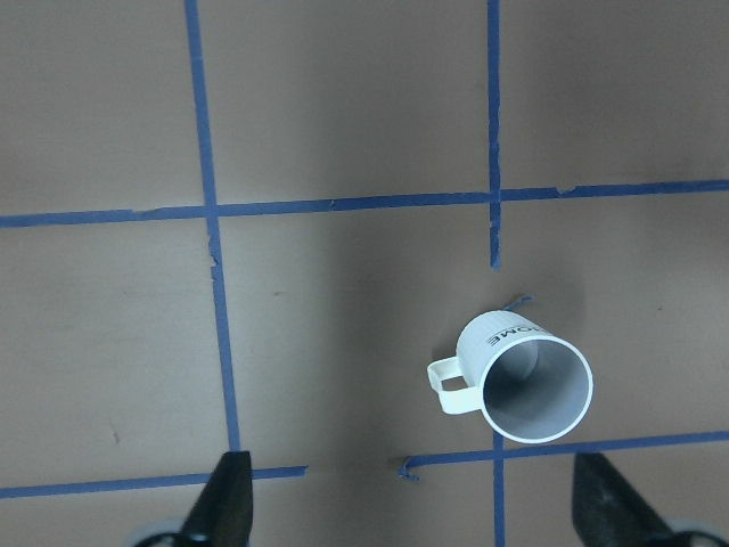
Question: Is the cup at (527, 378) positioned less than 0.8m from the arm's fingertips?
A. Yes
B. No
Answer: A.

